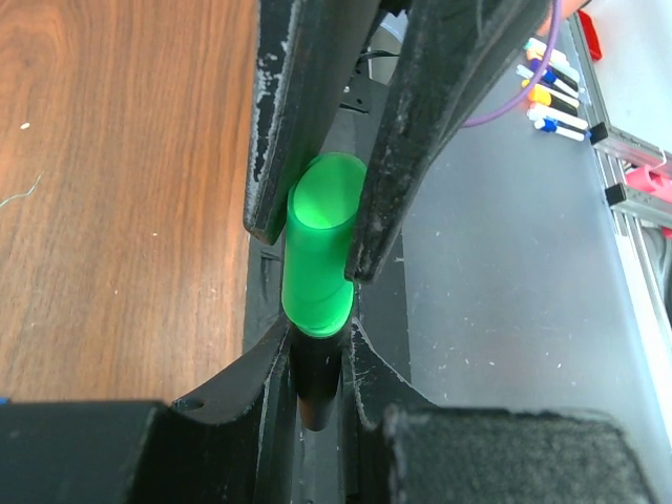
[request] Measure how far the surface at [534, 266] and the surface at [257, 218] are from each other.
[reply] roughly 48.7 cm
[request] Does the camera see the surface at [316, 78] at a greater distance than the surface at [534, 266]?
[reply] no
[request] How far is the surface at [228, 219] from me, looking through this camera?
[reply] roughly 32.9 cm
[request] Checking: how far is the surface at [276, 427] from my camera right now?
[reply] roughly 7.7 cm
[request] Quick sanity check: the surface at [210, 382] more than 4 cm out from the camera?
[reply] yes
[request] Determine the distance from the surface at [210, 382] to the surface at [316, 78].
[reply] roughly 6.3 cm
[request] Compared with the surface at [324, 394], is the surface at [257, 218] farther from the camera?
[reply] no
